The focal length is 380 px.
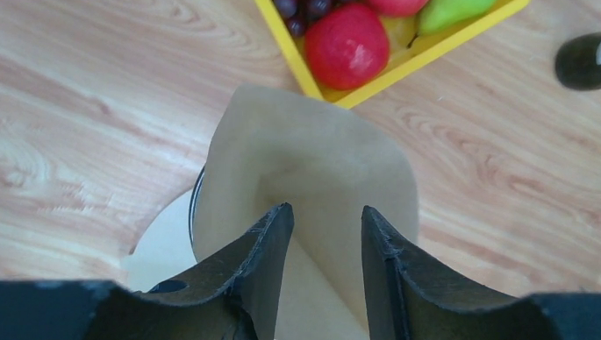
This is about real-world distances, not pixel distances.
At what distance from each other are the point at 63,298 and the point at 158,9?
1.267 ft

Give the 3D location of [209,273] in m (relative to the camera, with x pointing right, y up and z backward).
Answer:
(-0.019, -0.022, -0.082)

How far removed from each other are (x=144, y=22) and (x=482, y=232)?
431 millimetres

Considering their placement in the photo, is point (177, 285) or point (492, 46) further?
point (492, 46)

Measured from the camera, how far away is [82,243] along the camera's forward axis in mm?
380

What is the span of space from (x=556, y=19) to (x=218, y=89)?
0.397 m

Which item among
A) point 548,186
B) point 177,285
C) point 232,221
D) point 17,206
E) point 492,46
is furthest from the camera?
point 548,186

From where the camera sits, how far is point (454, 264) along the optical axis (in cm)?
43.9

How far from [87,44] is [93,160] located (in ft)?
0.355

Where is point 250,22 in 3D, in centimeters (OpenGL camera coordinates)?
(-4.9, 14.6, -37.8)

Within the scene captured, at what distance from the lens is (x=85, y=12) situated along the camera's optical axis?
358 millimetres

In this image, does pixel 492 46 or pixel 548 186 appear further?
pixel 548 186

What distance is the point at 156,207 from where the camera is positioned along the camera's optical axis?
38.6 centimetres

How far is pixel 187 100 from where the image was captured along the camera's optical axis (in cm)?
37.8

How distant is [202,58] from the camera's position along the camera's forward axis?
376 mm

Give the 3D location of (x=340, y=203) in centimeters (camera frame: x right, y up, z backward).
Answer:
(2.0, -1.6, -18.1)

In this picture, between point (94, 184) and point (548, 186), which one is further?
point (548, 186)

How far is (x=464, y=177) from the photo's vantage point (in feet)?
1.407

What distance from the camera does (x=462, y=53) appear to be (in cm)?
41.2

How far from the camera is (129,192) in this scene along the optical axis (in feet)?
1.249

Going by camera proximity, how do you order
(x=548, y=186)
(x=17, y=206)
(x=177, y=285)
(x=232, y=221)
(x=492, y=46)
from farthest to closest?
(x=548, y=186) > (x=492, y=46) > (x=17, y=206) > (x=232, y=221) > (x=177, y=285)

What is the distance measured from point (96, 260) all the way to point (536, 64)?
524 millimetres

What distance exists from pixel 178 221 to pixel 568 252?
47.3cm
